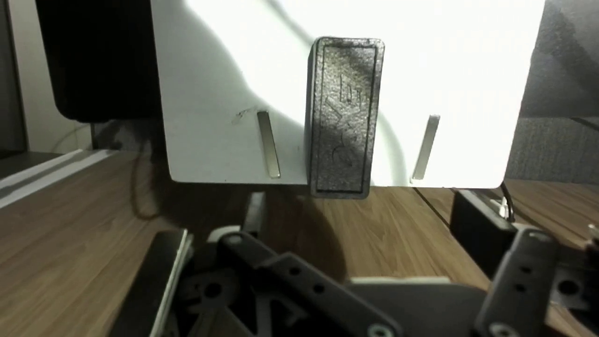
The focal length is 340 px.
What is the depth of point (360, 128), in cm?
27.3
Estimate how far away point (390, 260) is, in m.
0.546
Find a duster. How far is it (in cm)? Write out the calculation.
Position in the image: (345, 116)
Opposite edges: (336, 198), (348, 38)
Size in pixels = sqrt((348 - 336)^2 + (198 - 38)^2) = 160 px
Physical size ≈ 12.7 cm
Depth = focal length * physical size / size in pixels = 340 * 12.7 / 160 = 27.0 cm
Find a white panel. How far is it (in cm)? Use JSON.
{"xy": [211, 140], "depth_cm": 30.7}
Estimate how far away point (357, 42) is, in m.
0.259
